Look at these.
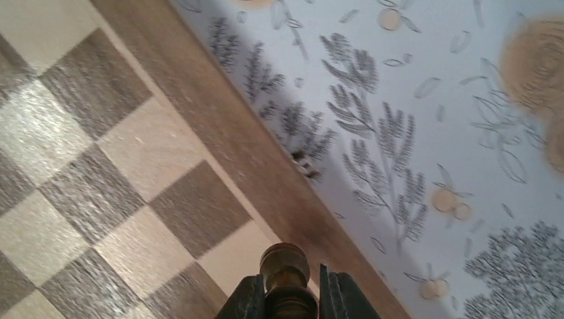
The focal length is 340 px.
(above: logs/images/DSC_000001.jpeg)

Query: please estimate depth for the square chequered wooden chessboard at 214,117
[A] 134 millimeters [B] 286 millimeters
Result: A
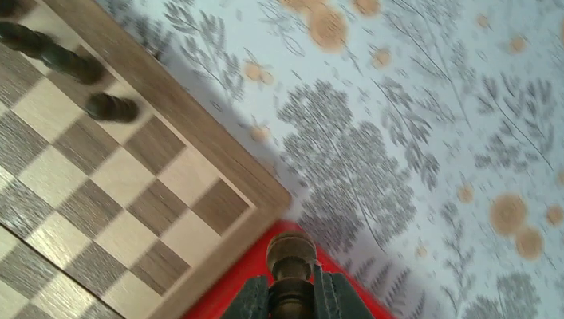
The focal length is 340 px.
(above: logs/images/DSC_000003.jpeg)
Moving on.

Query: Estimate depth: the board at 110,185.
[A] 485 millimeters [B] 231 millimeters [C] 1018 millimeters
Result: B
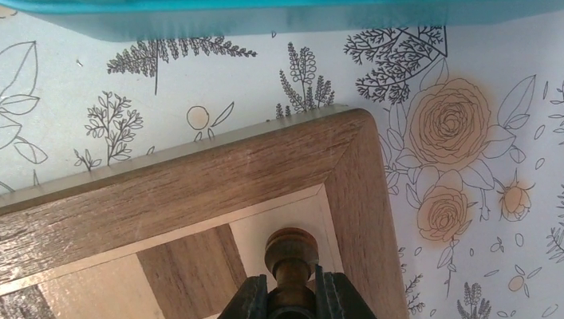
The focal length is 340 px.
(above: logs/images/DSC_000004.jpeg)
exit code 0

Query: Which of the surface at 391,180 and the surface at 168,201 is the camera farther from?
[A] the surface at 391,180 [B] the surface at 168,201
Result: A
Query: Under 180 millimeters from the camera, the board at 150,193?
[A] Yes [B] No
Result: A
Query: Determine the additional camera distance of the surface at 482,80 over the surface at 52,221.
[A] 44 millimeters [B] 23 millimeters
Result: A
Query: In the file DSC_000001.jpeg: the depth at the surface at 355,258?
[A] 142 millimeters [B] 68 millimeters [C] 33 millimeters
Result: A
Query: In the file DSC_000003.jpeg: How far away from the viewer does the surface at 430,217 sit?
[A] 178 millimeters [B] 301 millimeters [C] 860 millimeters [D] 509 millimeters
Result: B
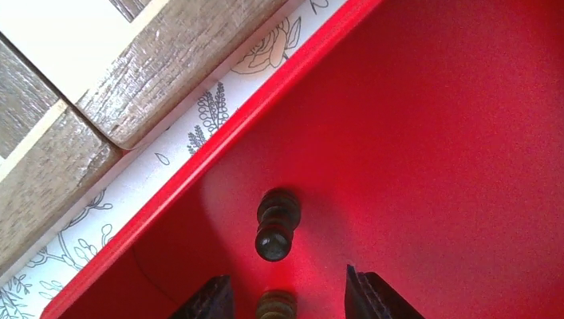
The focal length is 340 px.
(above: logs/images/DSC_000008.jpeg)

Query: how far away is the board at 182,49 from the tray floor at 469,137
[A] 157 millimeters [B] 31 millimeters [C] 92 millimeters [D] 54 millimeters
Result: C
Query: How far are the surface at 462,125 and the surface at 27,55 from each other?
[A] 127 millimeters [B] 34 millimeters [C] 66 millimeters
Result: A
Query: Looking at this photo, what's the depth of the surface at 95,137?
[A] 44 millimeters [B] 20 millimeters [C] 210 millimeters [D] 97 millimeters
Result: D
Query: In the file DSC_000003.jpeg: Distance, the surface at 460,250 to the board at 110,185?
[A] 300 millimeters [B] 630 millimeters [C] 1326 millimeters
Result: A
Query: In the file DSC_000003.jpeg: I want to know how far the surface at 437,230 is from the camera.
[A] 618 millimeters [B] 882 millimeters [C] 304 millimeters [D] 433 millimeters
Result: C
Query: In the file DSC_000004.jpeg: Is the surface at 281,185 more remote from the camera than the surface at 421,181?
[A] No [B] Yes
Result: A
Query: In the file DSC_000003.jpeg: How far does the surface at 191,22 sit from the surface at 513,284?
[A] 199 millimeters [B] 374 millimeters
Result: B
